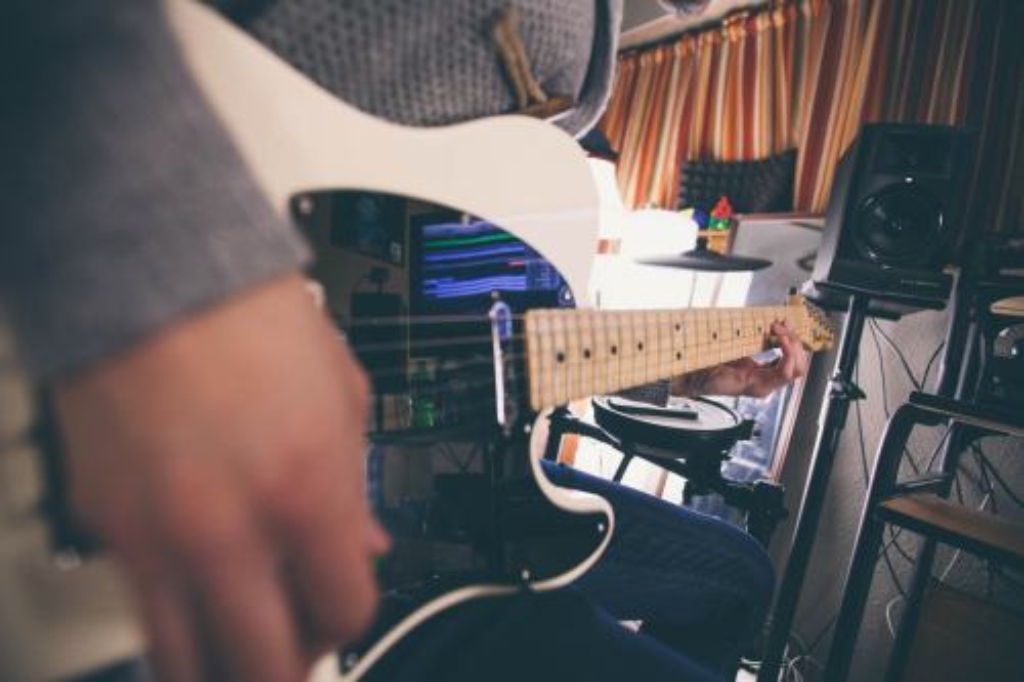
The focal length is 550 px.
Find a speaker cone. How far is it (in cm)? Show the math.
Position in the image: (900, 226)
Edge pixels: (855, 234), (941, 220)
Apparent size = sqrt((941 - 855)^2 + (234 - 220)^2) = 87 px
Real size ≈ 17.3 cm
Depth = focal length * real size / apparent size = 550 * 17.3 / 87 = 109.4 cm
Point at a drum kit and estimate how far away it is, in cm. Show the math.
Position in the image: (685, 427)
Edge pixels: (644, 259), (754, 537)
Apparent size = sqrt((754 - 644)^2 + (537 - 259)^2) = 299 px
Real size ≈ 63.9 cm
Depth = focal length * real size / apparent size = 550 * 63.9 / 299 = 117.5 cm
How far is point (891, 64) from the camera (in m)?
1.681
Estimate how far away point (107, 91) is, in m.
0.284
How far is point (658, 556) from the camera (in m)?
0.815
